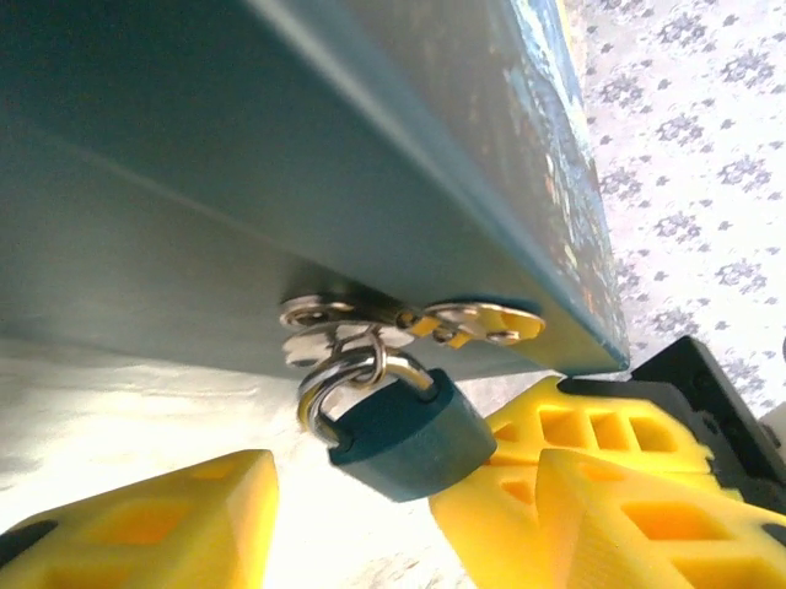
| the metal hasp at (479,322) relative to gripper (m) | right: 0.012, up: 0.035, back: 0.001 |
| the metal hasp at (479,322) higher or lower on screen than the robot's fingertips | higher |
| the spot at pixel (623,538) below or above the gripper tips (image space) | below |
